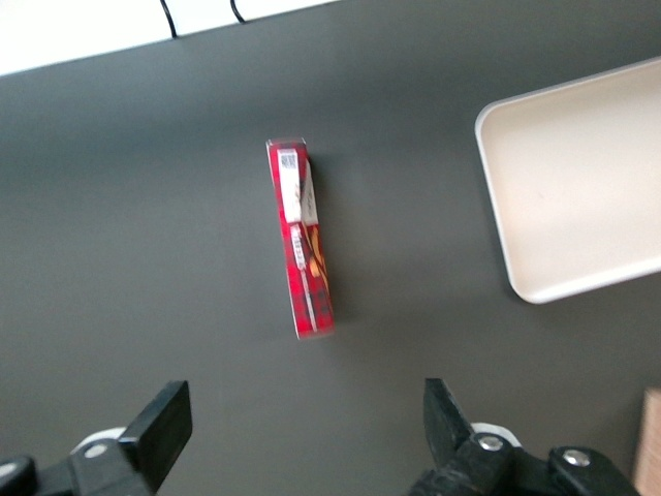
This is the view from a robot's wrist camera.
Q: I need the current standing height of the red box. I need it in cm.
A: 11.2 cm
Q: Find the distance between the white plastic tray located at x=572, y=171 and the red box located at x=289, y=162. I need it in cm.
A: 37.6 cm
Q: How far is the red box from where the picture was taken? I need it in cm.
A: 42.2 cm
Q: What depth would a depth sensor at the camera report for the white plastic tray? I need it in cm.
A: 52.5 cm
